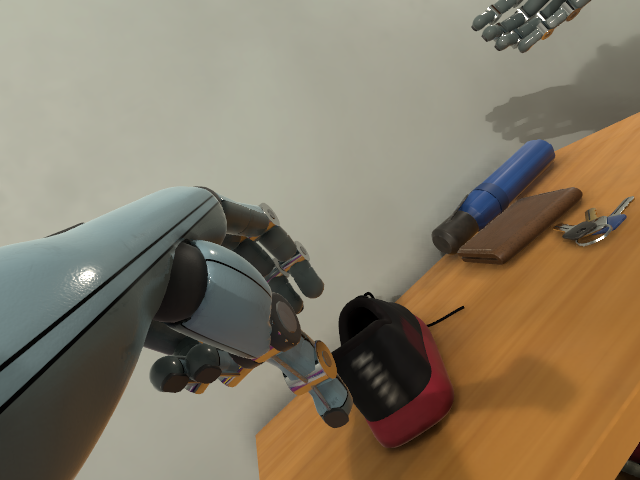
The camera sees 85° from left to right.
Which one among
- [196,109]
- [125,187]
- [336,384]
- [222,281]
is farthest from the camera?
[196,109]

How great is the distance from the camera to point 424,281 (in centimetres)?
48.3

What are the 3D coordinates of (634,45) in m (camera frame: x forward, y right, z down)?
(0.715, 0.645, -0.399)

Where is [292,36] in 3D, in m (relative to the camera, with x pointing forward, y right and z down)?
(0.549, -0.043, -0.321)

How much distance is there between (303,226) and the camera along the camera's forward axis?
0.51m

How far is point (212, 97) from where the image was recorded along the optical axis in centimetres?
50.6

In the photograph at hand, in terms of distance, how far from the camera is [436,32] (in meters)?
0.61

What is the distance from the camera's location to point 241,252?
21.9 cm

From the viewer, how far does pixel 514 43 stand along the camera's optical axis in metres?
0.40

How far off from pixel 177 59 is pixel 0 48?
0.711 feet

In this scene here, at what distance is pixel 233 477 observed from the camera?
436 millimetres

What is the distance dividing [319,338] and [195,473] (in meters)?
0.22

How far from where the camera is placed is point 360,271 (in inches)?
20.20

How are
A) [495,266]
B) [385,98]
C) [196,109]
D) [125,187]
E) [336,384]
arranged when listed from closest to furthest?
1. [336,384]
2. [495,266]
3. [125,187]
4. [196,109]
5. [385,98]

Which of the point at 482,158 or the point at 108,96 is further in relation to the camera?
the point at 482,158

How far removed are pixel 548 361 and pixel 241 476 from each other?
0.40 meters

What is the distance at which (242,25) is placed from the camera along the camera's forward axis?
53.3 centimetres

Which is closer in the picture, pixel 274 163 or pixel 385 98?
pixel 274 163

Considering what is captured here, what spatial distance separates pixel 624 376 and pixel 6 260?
0.23m

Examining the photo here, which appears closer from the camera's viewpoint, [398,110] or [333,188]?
[333,188]

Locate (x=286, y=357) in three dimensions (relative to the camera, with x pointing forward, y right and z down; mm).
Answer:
(142, -14, 48)

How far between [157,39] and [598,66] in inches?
31.60

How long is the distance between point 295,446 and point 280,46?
541 mm
